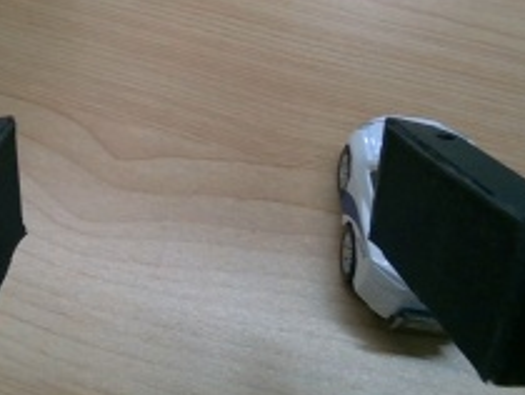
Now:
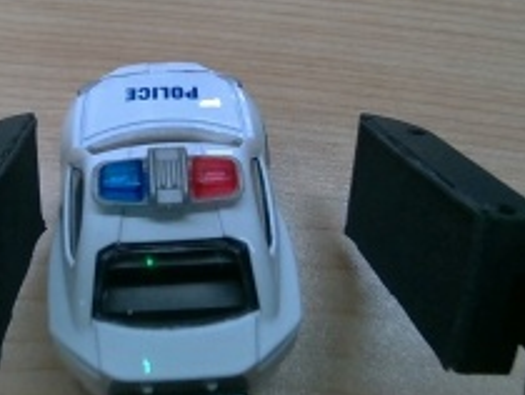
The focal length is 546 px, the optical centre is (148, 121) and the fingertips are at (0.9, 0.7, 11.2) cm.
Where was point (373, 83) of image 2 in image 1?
out of view
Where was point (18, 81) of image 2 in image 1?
[294, 115]
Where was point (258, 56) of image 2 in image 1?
[464, 124]
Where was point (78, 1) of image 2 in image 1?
[331, 67]
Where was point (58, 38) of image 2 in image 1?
[319, 91]
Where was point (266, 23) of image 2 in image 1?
[467, 103]
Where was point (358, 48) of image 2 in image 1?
out of view
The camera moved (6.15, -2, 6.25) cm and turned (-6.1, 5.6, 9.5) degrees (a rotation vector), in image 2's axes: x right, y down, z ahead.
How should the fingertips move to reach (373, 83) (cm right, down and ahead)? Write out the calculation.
Match in image 1: out of view, so can't triangulate
Estimated depth ≈ 13.0 cm
Right of the camera = (x − centre x) × depth / focal length = (373 − 148) × 13.0 / 546 = 5.4 cm
Down from the camera = (y − centre y) × depth / focal length = (83 − 121) × 13.0 / 546 = -0.9 cm
Offset = (right, down, depth) − fingertips = (5.4, -0.9, 13.0) − (0.9, 0.7, 11.2) = (4.5, -1.6, 1.8) cm
Between the fingers? no
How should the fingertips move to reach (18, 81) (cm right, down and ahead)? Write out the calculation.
Match in image 1: (294, 115)
Lens distortion: small
Corrected for the turn = (294, 115) rotated by (6.1, -5.6, -9.5) degrees = (232, 38)
Parallax in x = 232 − 18 = 214 px
Pixels from centre = 232 − 148 = 84 px
Depth = (focal length × move right − pixels from centre × move ahead) / parallax = (546 × 6.15 − 84 × 6.25) / 214 = (3357.9 − 525) / 214 = 2832.9 / 214 = 13.2 cm
Right of the camera = (x − centre x) × depth / focal length = (18 − 148) × 13.2 / 546 = -3.1 cm
Down from the camera = (y − centre y) × depth / focal length = (81 − 121) × 13.2 / 546 = -1.0 cm
Offset = (right, down, depth) − fingertips = (-3.1, -1.0, 13.2) − (0.9, 0.7, 11.2) = (-4.0, -1.7, 2.0) cm
Between the fingers? no
